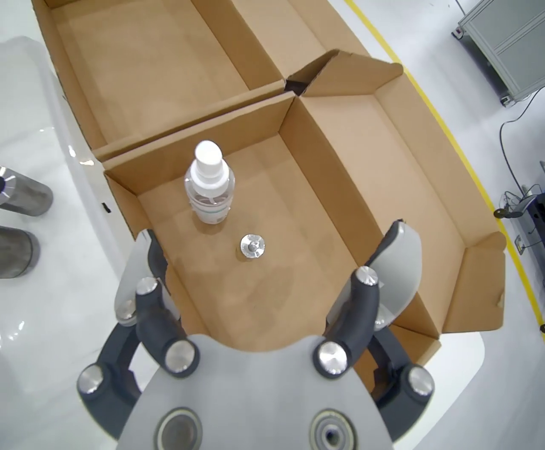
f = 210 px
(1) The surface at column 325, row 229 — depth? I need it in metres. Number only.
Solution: 0.271
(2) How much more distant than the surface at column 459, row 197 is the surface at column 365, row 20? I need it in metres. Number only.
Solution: 1.013
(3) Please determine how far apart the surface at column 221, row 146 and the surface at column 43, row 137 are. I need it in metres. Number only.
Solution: 0.215
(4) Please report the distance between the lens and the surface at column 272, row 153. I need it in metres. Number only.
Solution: 0.277
